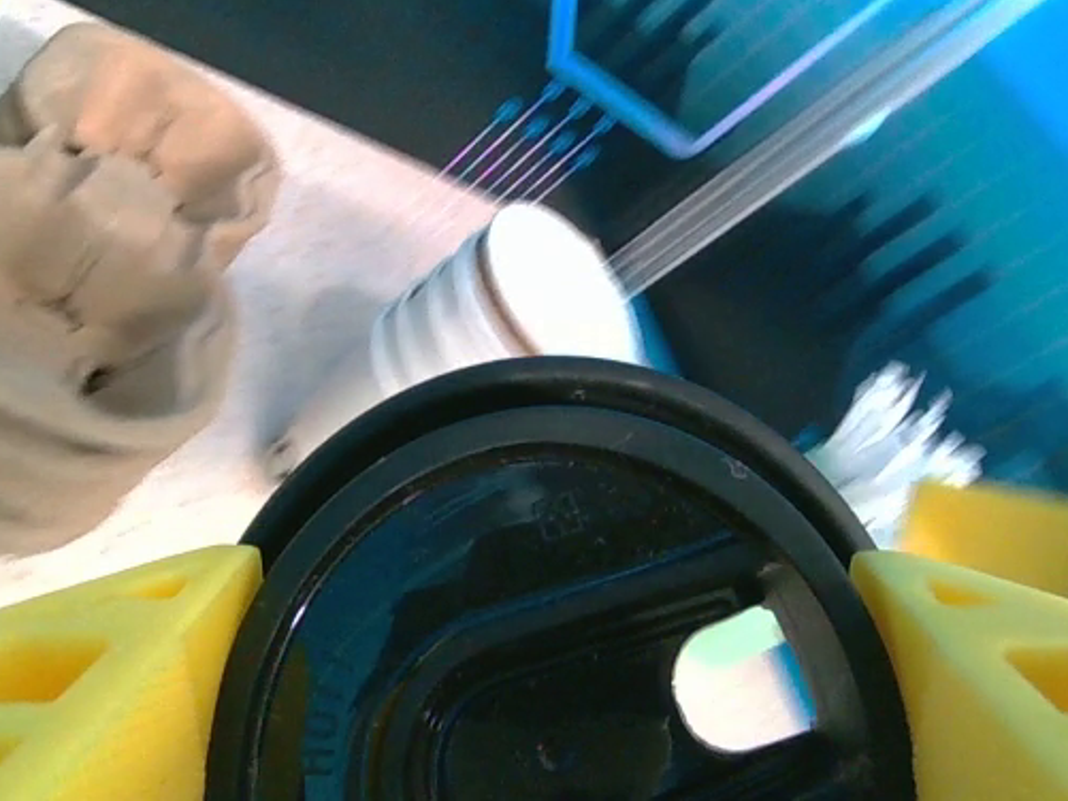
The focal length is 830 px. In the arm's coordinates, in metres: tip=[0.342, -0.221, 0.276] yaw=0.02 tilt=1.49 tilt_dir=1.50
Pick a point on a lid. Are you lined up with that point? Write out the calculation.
Lid: at (504, 505)
Spot straight below the gripper: (554, 593)
Offset right in the image: about -0.011 m
Offset up in the image: about 0.003 m
Image right, in the arm's axes = (cos(yaw), sin(yaw)) = (cos(0.02), sin(0.02)) = (1.000, 0.020)
Image up, in the arm's axes = (-sin(yaw), cos(yaw)) = (-0.020, 1.000)
Move = offset right * image right + offset up * image up = -0.011 * (1.000, 0.020) + 0.003 * (-0.020, 1.000) = (-0.011, 0.003) m
New position = tip + move = (0.342, -0.221) + (-0.011, 0.003) = (0.331, -0.218) m
Distance to move = sqrt((-0.011)^2 + 0.003^2) = 0.011 m
Lined up (within 0.02 m)? 0.011 < 0.02, so yes
